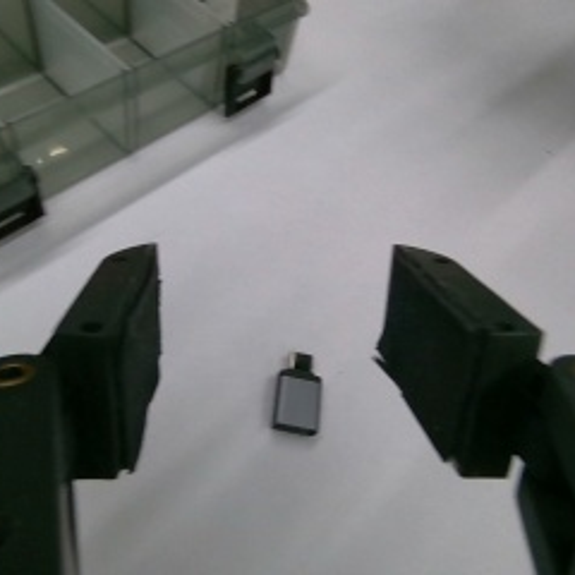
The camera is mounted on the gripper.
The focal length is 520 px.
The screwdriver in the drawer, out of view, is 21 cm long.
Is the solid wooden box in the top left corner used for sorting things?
It's see-through, not wooden.

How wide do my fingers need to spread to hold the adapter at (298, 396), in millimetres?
15 mm

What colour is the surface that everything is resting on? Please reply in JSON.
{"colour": "white"}

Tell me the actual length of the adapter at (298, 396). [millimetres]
26 mm

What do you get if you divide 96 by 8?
12

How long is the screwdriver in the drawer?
The screwdriver in the drawer is 21 cm long.

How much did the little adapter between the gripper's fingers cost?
I can't tell its price from a photo.

